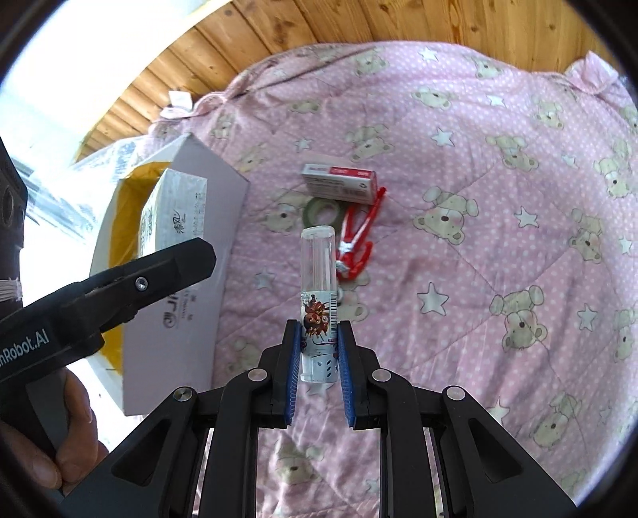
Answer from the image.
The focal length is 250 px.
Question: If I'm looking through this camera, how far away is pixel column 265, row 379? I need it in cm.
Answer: About 7.3 cm.

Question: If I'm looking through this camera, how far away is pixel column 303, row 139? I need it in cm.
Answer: About 30.6 cm.

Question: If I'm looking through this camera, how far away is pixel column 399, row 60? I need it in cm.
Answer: About 24.5 cm.

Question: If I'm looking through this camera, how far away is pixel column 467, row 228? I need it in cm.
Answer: About 19.6 cm.

